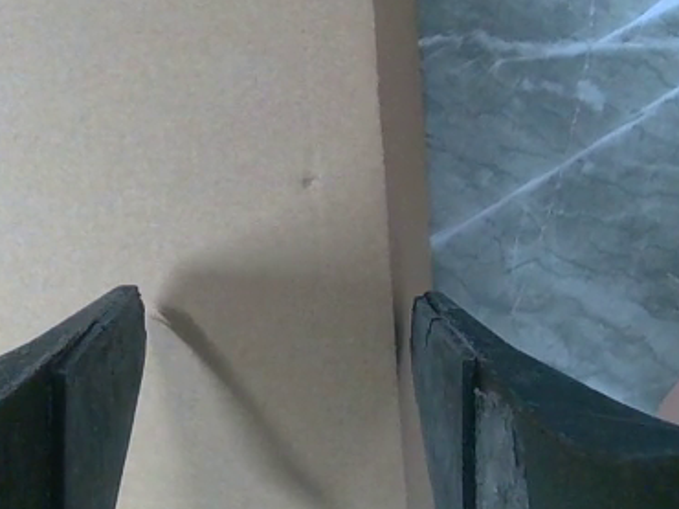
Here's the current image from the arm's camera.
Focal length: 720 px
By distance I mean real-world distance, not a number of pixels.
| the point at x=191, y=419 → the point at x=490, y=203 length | 9.7 cm |
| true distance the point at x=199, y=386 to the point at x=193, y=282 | 2.3 cm |
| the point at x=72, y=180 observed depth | 15.6 cm |
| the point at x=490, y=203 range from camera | 19.8 cm |
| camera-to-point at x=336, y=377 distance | 15.0 cm |
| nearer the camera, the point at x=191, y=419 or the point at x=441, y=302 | the point at x=441, y=302 |
